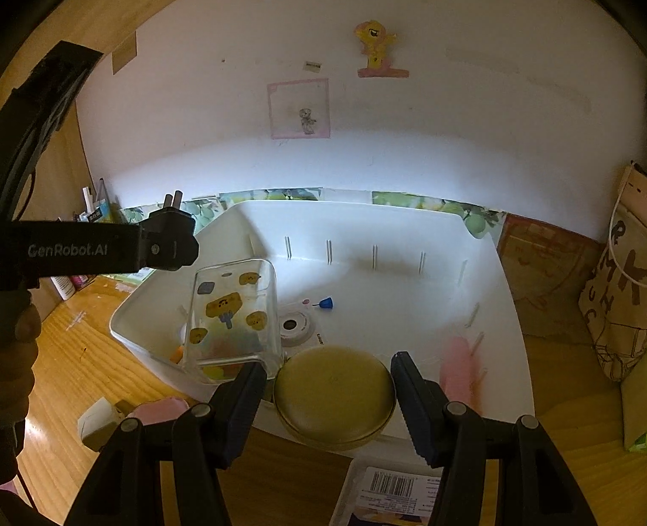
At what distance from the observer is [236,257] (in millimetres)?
347

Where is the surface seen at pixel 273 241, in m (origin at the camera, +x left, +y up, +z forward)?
(0.069, 0.030, 0.364)

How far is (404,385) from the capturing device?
9.0 centimetres

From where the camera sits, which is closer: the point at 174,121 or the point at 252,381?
the point at 252,381

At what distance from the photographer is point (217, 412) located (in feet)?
0.23

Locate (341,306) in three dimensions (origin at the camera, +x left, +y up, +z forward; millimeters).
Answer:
(-20, -48, 285)

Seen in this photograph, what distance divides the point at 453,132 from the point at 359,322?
22.2cm

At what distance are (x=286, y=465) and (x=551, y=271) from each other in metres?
0.37

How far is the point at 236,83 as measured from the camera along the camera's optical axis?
252 mm

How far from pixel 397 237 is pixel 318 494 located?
0.27 meters

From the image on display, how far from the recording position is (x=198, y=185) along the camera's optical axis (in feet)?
1.16

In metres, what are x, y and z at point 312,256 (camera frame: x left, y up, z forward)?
(0.015, 0.009, 0.356)

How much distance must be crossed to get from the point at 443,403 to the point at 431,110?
256 millimetres

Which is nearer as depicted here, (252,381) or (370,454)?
(252,381)

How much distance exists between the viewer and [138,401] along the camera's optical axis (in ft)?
0.64

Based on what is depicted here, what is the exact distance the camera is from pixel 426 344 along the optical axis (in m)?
0.23

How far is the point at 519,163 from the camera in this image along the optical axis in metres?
0.21

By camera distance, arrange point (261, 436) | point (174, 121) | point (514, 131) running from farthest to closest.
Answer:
point (174, 121) > point (514, 131) > point (261, 436)

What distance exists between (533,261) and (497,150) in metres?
0.15

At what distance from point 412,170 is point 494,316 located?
168 millimetres

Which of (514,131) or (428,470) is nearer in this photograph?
(428,470)

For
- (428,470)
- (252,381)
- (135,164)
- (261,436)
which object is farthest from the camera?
(135,164)

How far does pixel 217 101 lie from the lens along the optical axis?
272 millimetres
